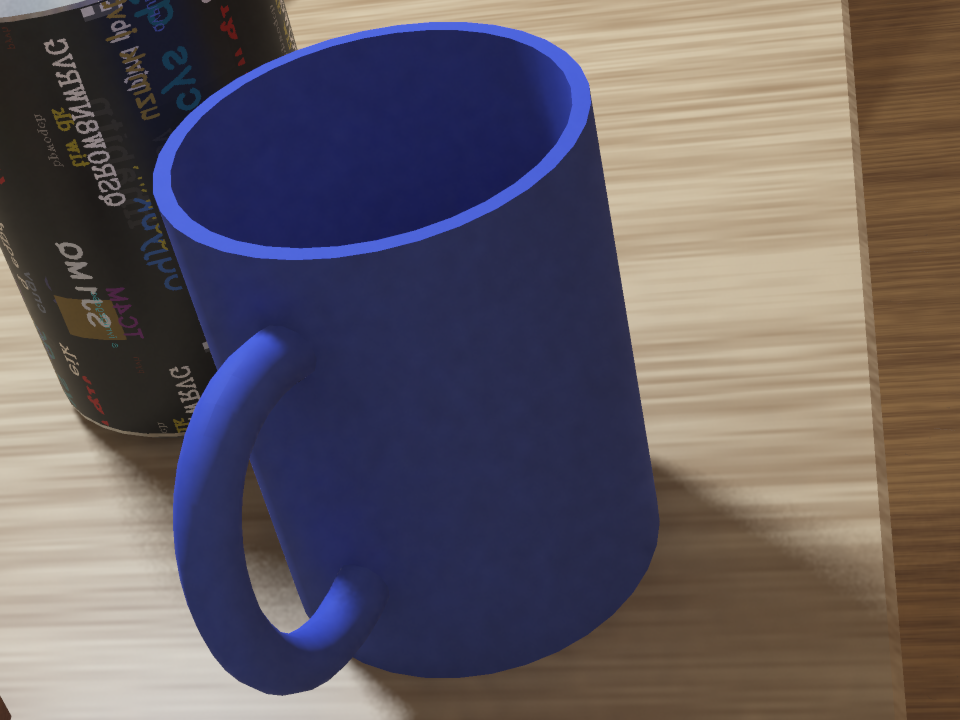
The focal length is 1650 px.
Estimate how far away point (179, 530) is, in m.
0.239
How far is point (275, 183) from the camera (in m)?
0.302
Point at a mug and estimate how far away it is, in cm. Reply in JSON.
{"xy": [407, 357], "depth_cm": 25.2}
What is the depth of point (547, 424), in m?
0.269
